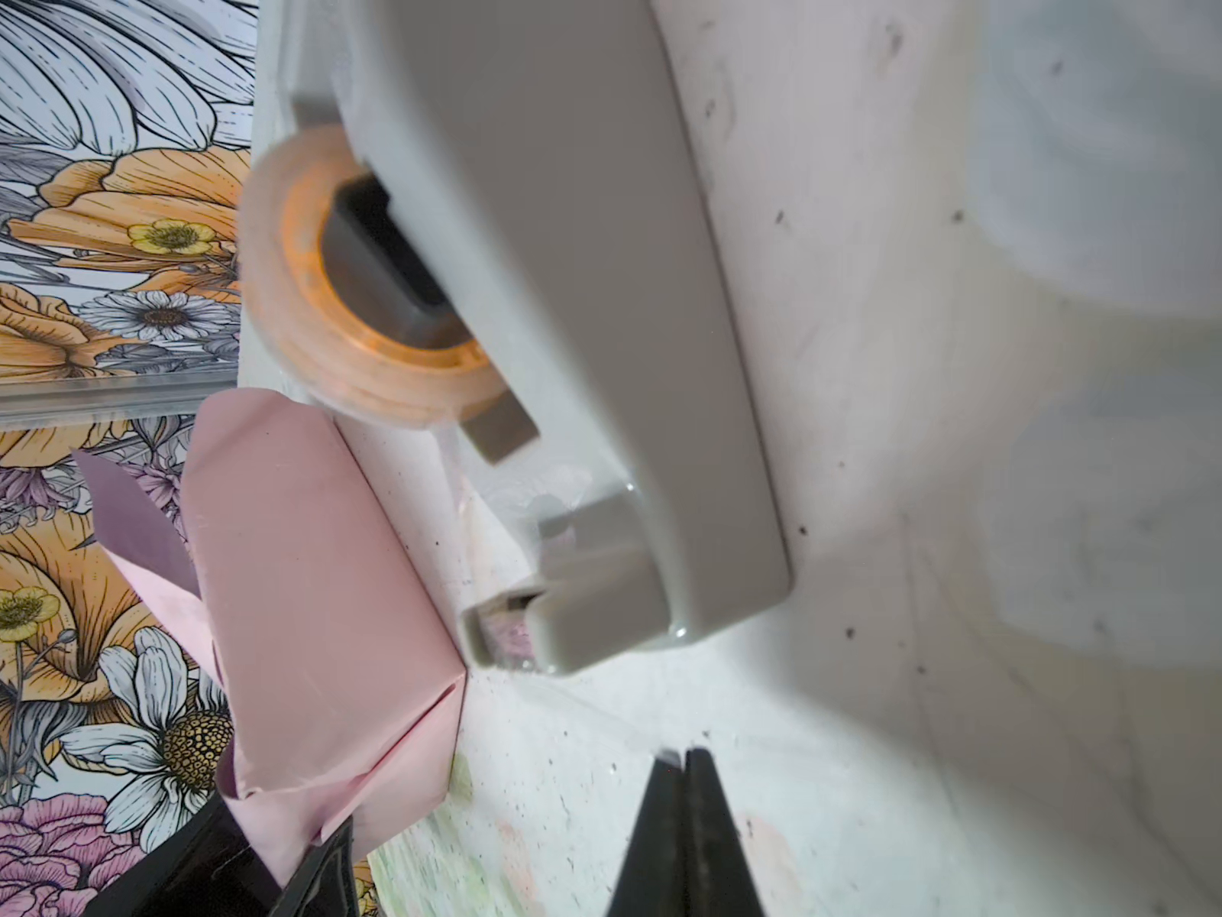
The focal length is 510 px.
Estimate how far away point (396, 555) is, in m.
0.265
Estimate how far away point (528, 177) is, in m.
0.069
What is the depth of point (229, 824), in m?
0.243
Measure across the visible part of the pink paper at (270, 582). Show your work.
Real size ≈ 22.3 cm
Edge pixels: (195, 428), (394, 834)
Size in the image = √((394 - 195)² + (834 - 428)²) = 452 px
